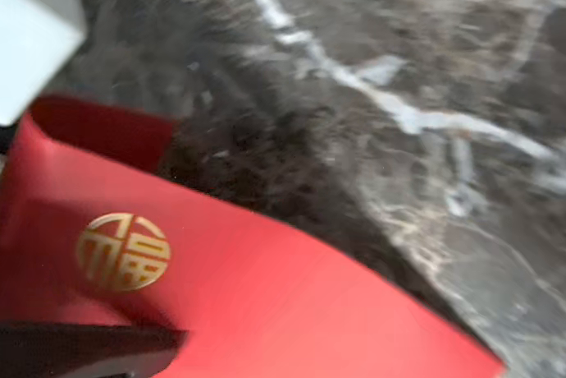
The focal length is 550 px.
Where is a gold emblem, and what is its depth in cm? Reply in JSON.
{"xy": [121, 253], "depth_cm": 15.7}
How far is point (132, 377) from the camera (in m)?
0.169
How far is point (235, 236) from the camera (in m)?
0.160
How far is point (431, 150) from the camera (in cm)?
16.2
